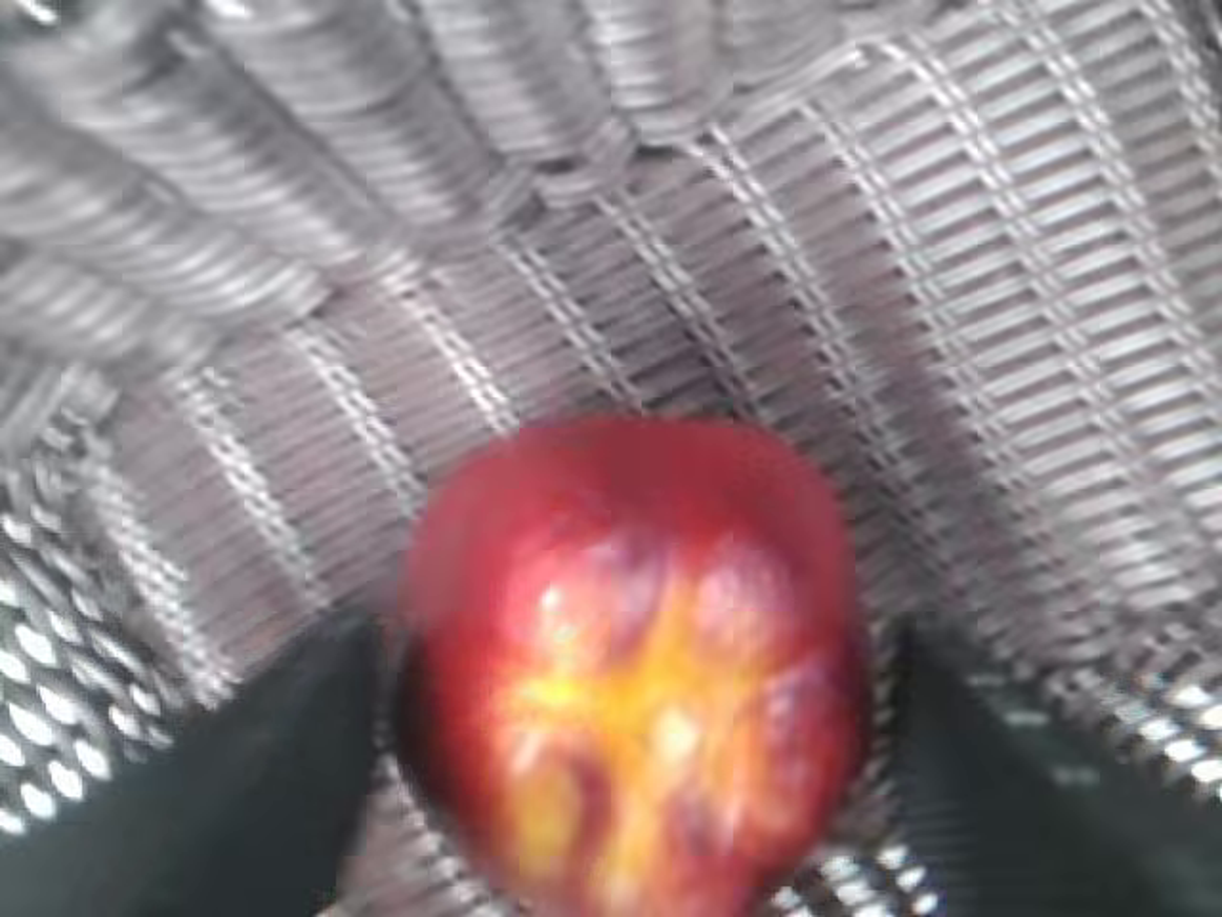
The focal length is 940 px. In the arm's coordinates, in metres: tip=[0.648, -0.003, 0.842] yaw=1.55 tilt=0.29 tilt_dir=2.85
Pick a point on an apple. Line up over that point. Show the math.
Apple: pixel (636, 667)
Spot straight below the gripper: (632, 704)
Gap right in the image ≈ -0.002 m
Gap up in the image ≈ 0.014 m
Image right, in the arm's axes = (cos(yaw), sin(yaw)) = (cos(1.55), sin(1.55)) = (0.021, 1.000)
Image up, in the arm's axes = (-sin(yaw), cos(yaw)) = (-1.000, 0.021)
Move = gap right × image right + gap up × image up = -0.002 × (0.021, 1.000) + 0.014 × (-1.000, 0.021) = (-0.014, -0.002) m
Target = tip + move = (0.648, -0.003) + (-0.014, -0.002) = (0.634, -0.005) m
Length of the move = √((-0.014)² + (-0.002)²) = 0.014 m
Lined up before the move (within 0.02 m)? 0.014 < 0.02, so yes
